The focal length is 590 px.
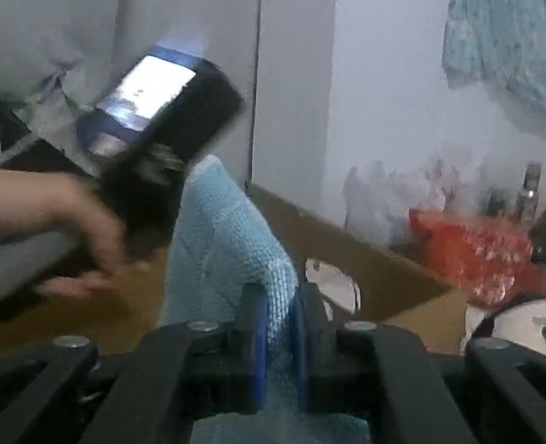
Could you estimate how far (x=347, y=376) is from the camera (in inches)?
3.51

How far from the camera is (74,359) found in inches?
3.26

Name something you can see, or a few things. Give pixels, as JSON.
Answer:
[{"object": "light blue knitted cloth", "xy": [223, 255]}]

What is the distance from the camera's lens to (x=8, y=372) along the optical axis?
7.8cm

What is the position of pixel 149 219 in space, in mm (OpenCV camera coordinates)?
(-79, -1, 371)

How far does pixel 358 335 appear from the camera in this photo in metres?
0.10

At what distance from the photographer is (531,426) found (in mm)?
64

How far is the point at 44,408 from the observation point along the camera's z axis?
0.07 metres

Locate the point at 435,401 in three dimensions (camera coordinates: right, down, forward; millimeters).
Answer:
(21, 24, 73)

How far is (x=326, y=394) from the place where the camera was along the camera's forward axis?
0.296 feet

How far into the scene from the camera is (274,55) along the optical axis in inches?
63.51
